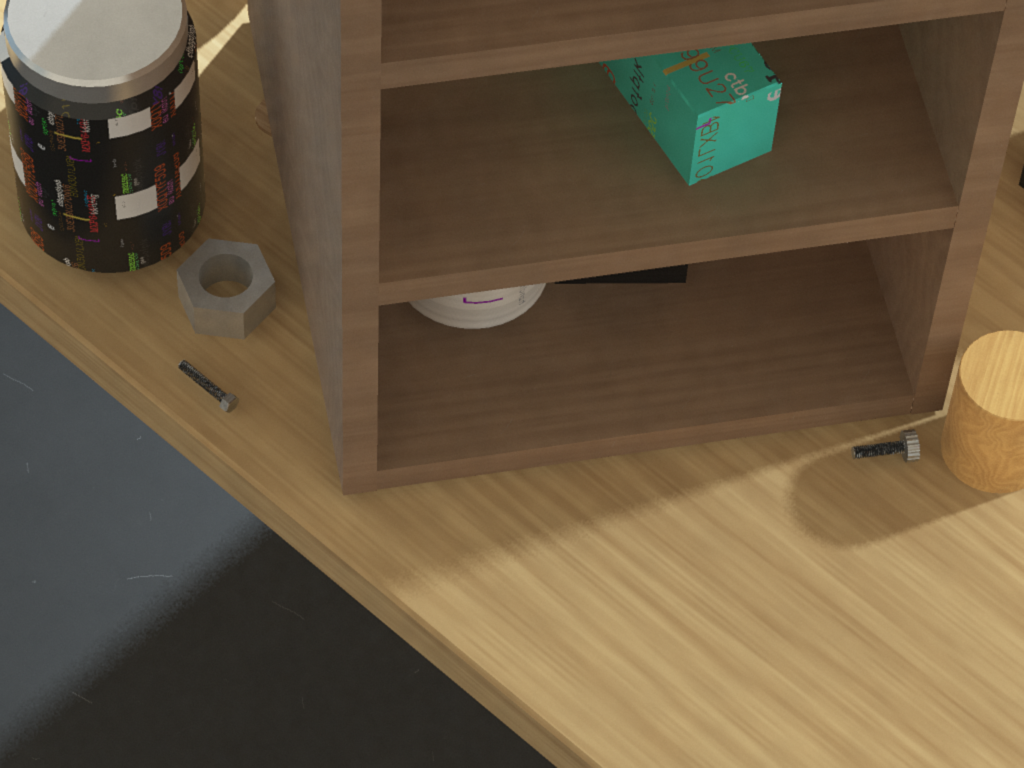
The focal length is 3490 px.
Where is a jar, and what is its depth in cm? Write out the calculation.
Pixel: (104, 128)
Opposite edges: (10, 139), (201, 128)
Size in the image = √((201 - 10)² + (139 - 128)²) = 191 px
True size ≈ 8.3 cm
Depth = focal length × true size / size in the image = 3490 × 8.3 / 191 = 151.7 cm
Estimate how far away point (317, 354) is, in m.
1.544
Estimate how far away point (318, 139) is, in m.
1.401
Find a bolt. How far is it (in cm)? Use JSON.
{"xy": [210, 387], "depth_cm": 153.9}
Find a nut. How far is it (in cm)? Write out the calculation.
Pixel: (220, 268)
Opposite edges: (178, 289), (274, 289)
Size in the image = 274 - 178 = 96 px
True size ≈ 4.3 cm
Depth = focal length × true size / size in the image = 3490 × 4.3 / 96 = 156.3 cm
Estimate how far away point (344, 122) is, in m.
1.303
